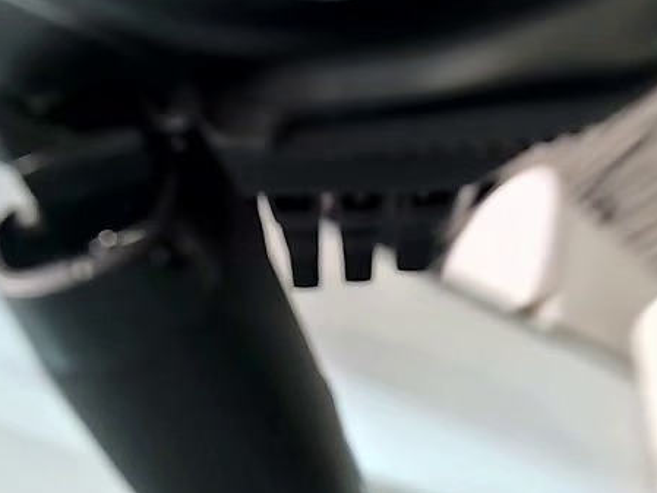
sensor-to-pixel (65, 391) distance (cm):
7.4
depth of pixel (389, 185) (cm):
7.1
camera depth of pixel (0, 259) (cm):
7.0
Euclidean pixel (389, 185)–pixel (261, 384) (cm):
4.0
